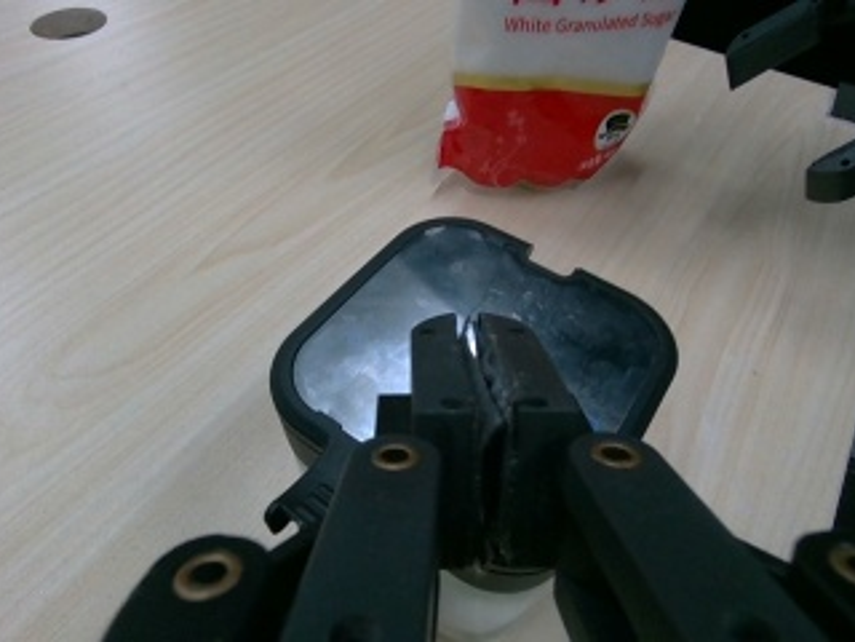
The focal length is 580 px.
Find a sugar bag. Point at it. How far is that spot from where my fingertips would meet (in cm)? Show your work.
Where the fingertips would meet: pixel (471, 359), depth ≈ 11.4 cm
Sugar bag: pixel (551, 81), depth ≈ 24.5 cm
Forward = object depth − fingertip depth = 24.5 − 11.4 = 13.1 cm
Right of the fingertips ≈ 4.5 cm
Down from the fingertips ≈ -10.9 cm
Straight-line distance = √(forward² + right² + down²) = √(13.1² + 4.5² + (-10.9)²) = 17.6 cm
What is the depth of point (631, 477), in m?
0.068
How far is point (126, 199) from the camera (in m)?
0.283
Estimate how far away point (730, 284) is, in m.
0.266
